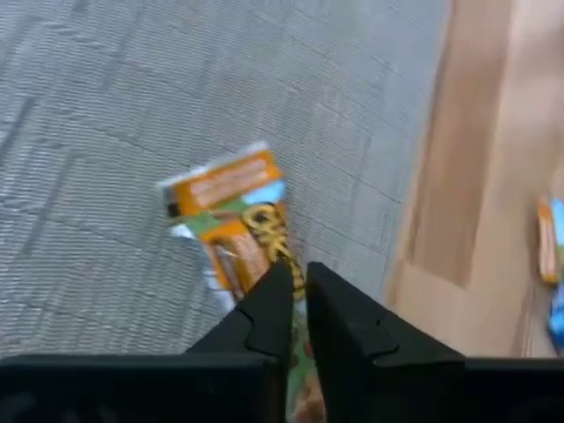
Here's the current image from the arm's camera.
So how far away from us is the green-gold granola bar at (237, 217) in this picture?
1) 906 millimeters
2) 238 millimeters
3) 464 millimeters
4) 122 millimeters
4
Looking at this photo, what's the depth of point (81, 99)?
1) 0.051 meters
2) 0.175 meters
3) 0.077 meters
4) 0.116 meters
4
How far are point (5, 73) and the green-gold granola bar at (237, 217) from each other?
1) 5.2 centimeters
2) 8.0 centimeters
2
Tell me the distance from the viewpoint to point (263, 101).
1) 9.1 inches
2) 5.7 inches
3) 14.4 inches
2
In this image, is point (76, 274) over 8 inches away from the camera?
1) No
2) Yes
1
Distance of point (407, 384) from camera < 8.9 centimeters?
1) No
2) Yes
2
